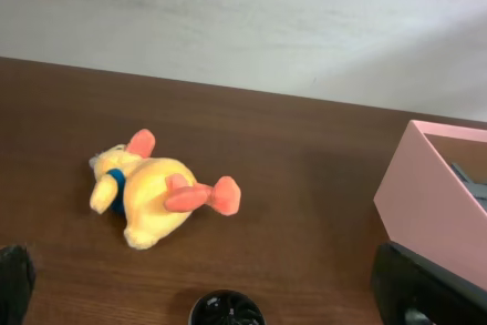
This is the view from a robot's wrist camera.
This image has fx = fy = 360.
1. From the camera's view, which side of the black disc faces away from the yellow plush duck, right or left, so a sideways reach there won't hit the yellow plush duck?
right
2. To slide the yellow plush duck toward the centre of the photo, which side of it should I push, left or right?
left
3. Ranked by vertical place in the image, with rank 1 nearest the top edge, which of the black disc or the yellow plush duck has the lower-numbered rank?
the yellow plush duck
